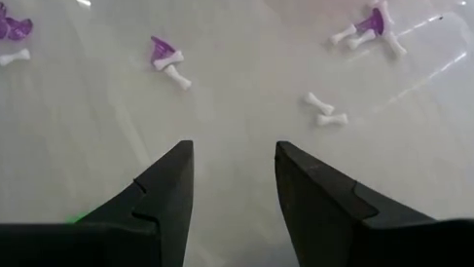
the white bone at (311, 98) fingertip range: 16.7cm
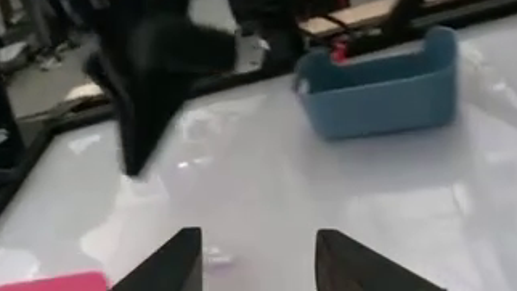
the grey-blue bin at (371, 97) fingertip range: 39.5cm
